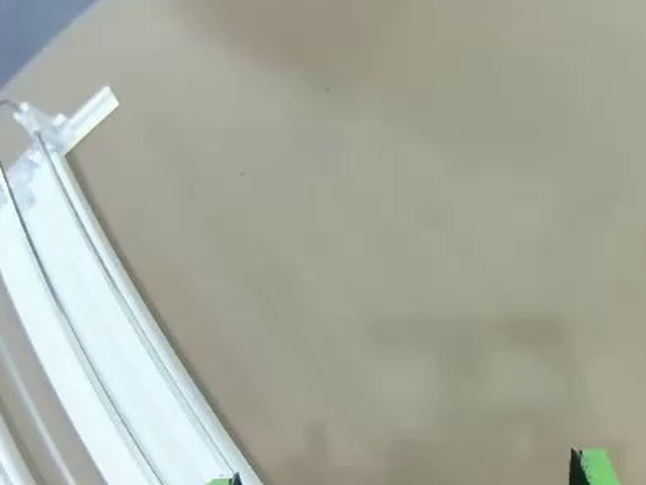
the camera and the point at (527,281) more than 10 cm apart? yes
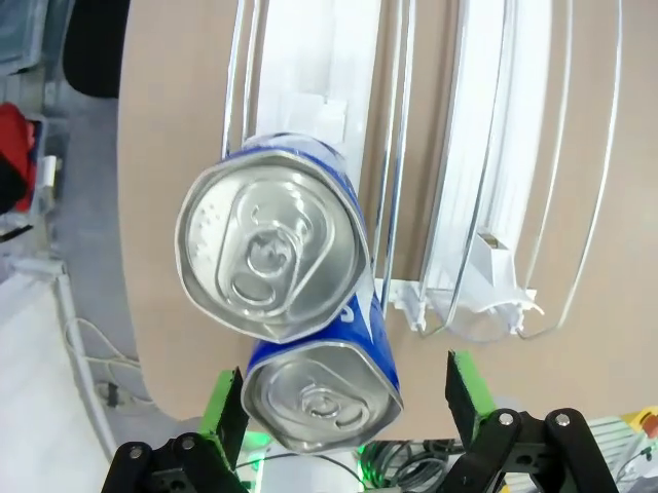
the camera and the point at (419,346) more than 20 cm apart? yes
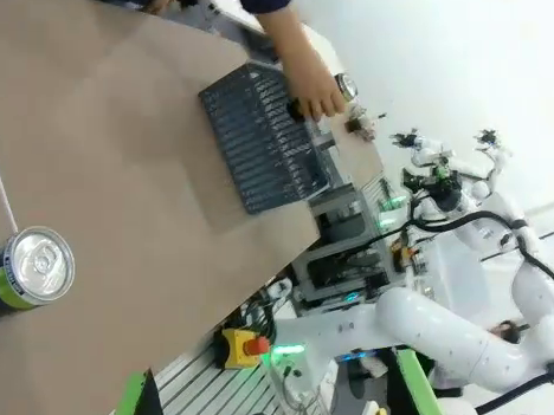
the camera and the point at (448,36) more than 900 cm apart? no
